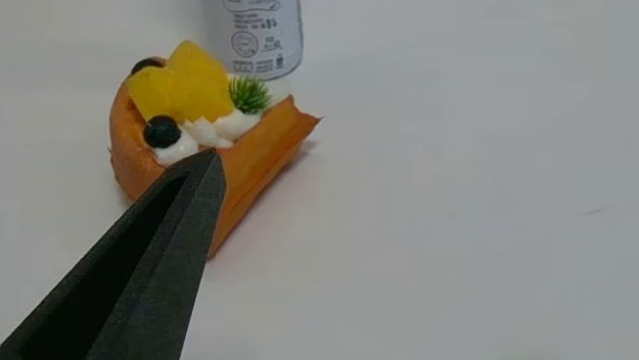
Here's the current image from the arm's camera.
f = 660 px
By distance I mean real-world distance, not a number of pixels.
Q: what is distance between the point at [504, 295] and the point at [94, 17]
A: approx. 29.4 cm
Q: Need depth of the point at [94, 17] from the camera.
A: approx. 40.0 cm
Q: Give the 3D distance separating the point at [397, 37] and the point at [216, 86].
A: approx. 14.9 cm
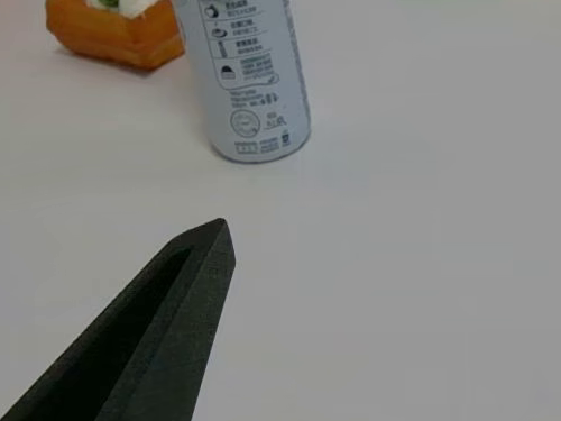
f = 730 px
Q: what is distance between the point at [401, 116] and the point at [39, 71]
A: approx. 23.1 cm
Q: Need depth of the point at [358, 8] from the camera.
A: approx. 47.8 cm
Q: Give the 3D distance separating the point at [184, 191] and the point at [330, 30].
A: approx. 17.2 cm
